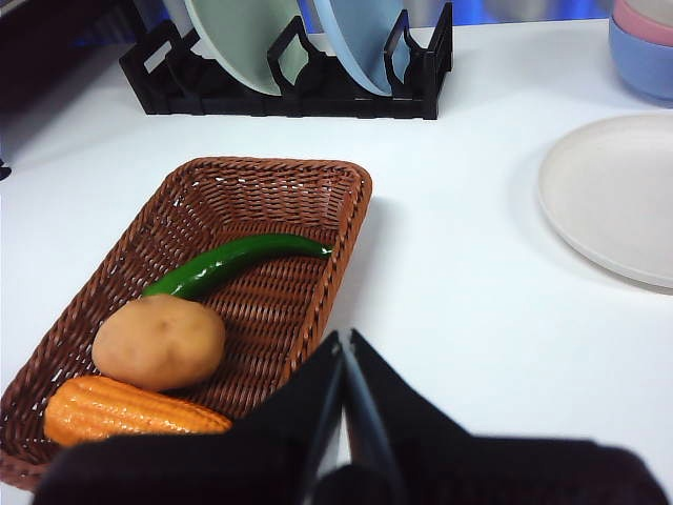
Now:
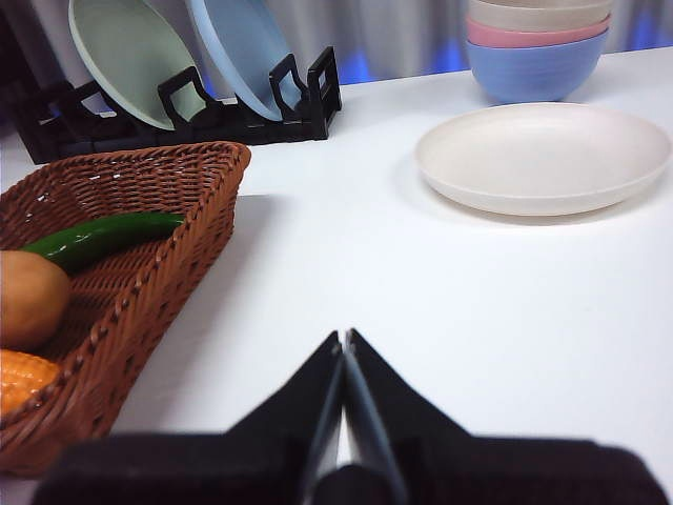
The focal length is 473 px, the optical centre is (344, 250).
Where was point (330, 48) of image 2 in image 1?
[448, 7]
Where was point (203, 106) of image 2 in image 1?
[306, 60]
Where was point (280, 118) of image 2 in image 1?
[389, 94]
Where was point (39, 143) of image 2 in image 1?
[149, 93]
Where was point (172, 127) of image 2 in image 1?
[280, 93]
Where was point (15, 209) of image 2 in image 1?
[159, 221]
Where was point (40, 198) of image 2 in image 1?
[176, 202]
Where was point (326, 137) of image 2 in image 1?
[436, 116]
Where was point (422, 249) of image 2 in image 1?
[536, 305]
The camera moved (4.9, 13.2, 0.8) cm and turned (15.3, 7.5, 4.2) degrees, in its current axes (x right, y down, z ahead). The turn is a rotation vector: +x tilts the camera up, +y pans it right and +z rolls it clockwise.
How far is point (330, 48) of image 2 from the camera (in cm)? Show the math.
In image 1: (448, 7)
Lens distortion: small
Without the rotation = (448, 7) rotated by (-15.3, -7.5, -4.2) degrees = (366, 149)
Disparity in y = 149 - 48 = 101 px
Pixels from centre = 149 - 250 = -101 px
Depth = (focal length * move down - pixels from centre * move ahead) / disparity = (473 * 13.2 - (-101) * 0.8) / 101 = (6243.6 - (-80.8)) / 101 = 6324.4 / 101 = 62.6 cm
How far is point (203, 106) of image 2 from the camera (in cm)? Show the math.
In image 1: (306, 60)
Lens distortion: small
Without the rotation = (306, 60) rotated by (-15.3, -7.5, -4.2) degrees = (238, 198)
Disparity in y = 198 - 106 = 92 px
Pixels from centre = 198 - 250 = -52 px
Depth = (focal length * move down - pixels from centre * move ahead) / disparity = (473 * 13.2 - (-52) * 0.8) / 92 = (6243.6 - (-41.6)) / 92 = 6285.2 / 92 = 68.3 cm
